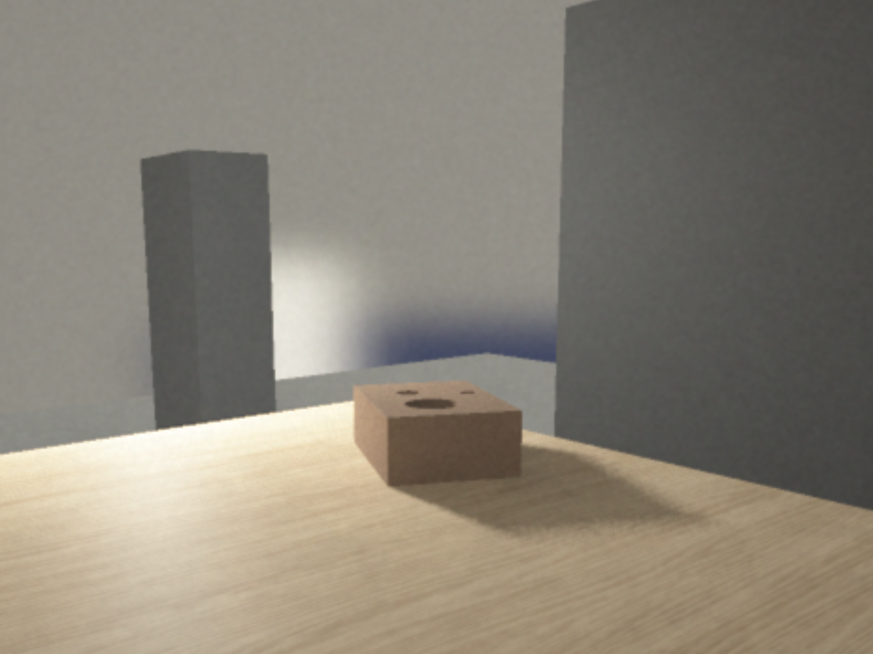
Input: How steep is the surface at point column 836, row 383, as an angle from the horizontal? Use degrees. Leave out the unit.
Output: 90
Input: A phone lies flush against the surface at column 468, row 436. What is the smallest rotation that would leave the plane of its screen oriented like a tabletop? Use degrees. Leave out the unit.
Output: 90
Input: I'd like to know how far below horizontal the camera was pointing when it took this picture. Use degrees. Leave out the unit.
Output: 6
